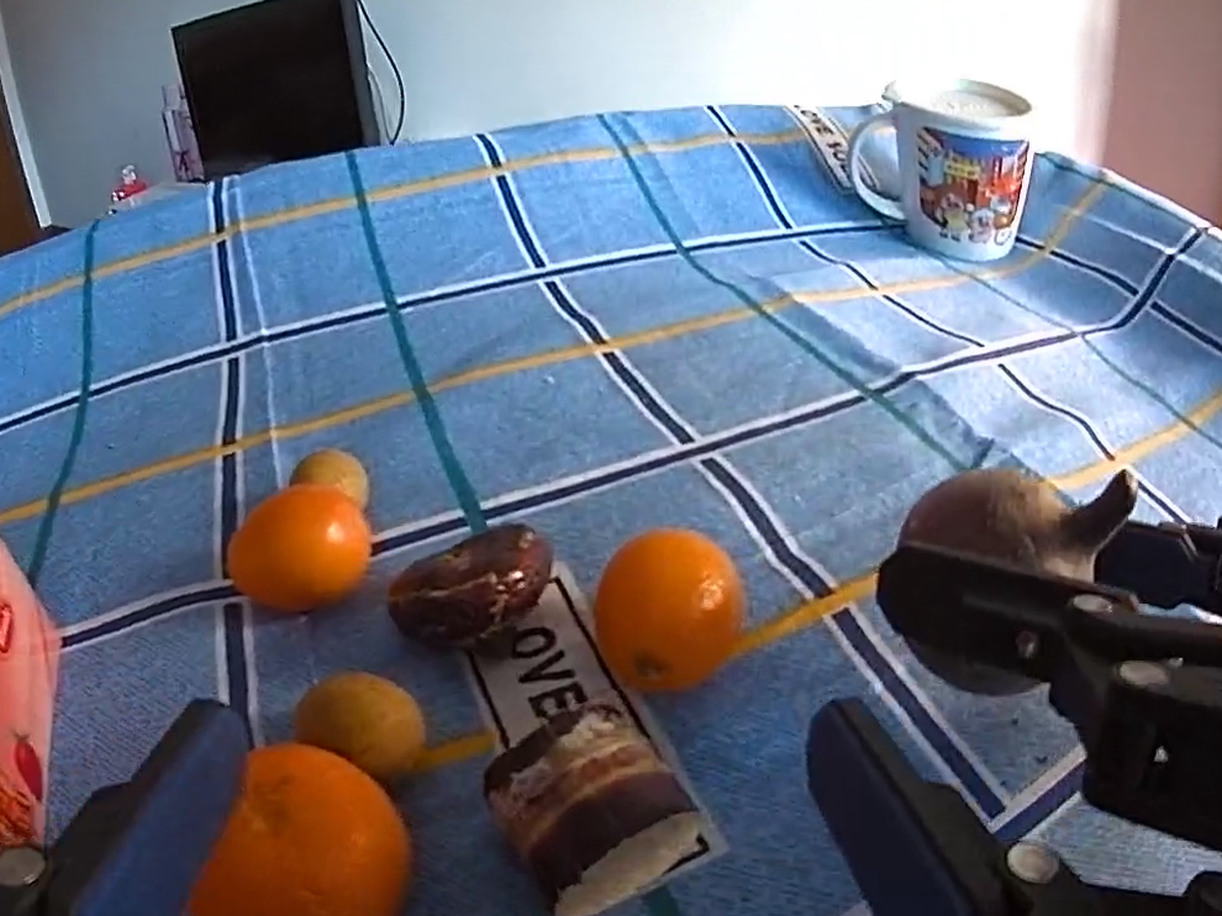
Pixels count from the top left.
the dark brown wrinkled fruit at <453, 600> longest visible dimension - 42 mm.
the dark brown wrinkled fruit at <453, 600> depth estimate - 173 mm.
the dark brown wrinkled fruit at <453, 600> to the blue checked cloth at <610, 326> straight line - 185 mm.
